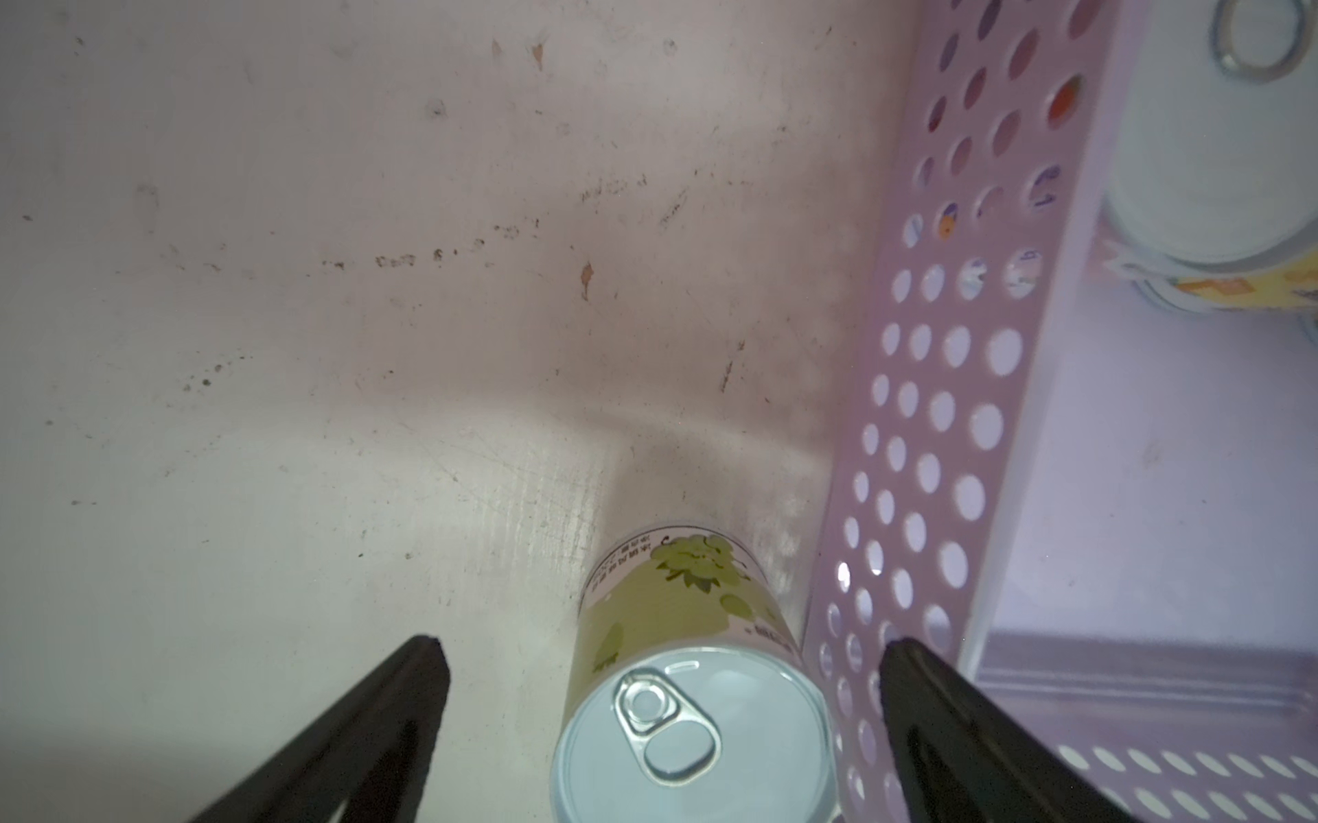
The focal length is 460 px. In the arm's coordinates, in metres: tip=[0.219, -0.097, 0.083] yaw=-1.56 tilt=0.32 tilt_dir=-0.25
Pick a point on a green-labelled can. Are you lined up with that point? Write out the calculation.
Green-labelled can: pixel (684, 625)
Where the gripper would land: (644, 520)
Offset right in the image ≈ 0.007 m
Offset up in the image ≈ -0.005 m
Image right, in the arm's axes = (cos(yaw), sin(yaw)) = (cos(-1.56), sin(-1.56)) = (0.011, -1.000)
Image up, in the arm's axes = (-sin(yaw), cos(yaw)) = (1.000, 0.011)
Move = offset right · image right + offset up · image up = 0.007 · (0.011, -1.000) + (-0.005) · (1.000, 0.011) = (-0.005, -0.007) m
Goal = tip + move = (0.219, -0.097) + (-0.005, -0.007) = (0.214, -0.104) m
Length of the move = √((-0.005)² + (-0.007)²) = 0.009 m
Lined up (within 0.02 m)? 0.009 < 0.02, so yes
